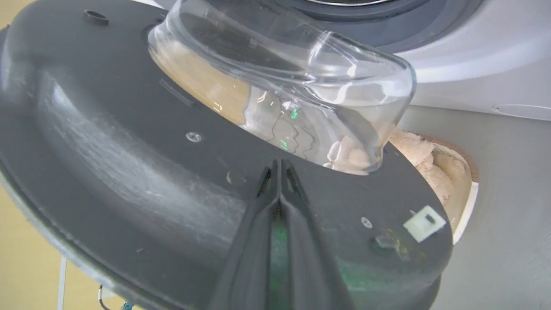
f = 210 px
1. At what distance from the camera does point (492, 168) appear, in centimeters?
I'd estimate 43.3 cm.
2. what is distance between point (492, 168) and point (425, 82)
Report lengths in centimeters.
I get 26.9 cm.
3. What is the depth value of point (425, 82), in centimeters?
The camera is 35.9 cm from point (425, 82).
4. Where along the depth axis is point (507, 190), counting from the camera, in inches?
Depth: 16.3 in.
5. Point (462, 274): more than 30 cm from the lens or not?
Yes
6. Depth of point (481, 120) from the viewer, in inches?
Its depth is about 17.9 in.
